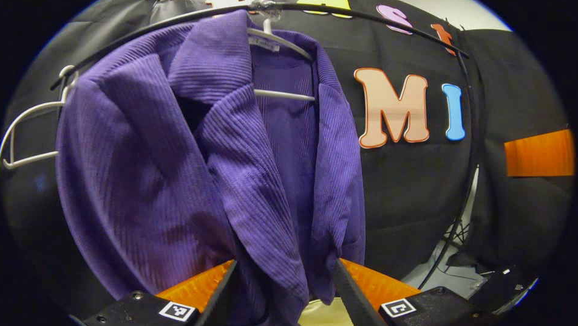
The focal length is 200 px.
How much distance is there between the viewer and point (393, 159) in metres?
0.572

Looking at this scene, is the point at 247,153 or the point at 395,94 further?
the point at 395,94

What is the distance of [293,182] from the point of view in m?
0.238

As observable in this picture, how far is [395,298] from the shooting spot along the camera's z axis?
65 mm

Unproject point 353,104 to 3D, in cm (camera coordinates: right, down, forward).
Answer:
(19.1, -19.9, 53.7)

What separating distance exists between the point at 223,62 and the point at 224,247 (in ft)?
0.495

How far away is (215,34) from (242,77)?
0.180 ft

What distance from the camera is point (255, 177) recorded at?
0.122 meters

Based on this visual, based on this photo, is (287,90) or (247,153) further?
(287,90)

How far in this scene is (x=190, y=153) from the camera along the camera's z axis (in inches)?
4.27

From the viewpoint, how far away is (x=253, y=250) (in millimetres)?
118

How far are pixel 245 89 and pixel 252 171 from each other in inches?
2.51

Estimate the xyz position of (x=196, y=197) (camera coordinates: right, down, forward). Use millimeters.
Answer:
(-58, 24, 110)

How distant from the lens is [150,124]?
9.3 centimetres

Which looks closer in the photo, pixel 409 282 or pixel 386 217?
pixel 386 217

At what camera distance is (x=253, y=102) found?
5.11 inches

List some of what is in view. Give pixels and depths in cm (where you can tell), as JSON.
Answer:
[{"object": "empty white hanger", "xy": [23, 135]}, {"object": "purple ribbed jacket", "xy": [187, 154], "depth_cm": 10.8}, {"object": "black rail", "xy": [359, 13]}]

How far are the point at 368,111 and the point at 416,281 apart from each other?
3.931 feet
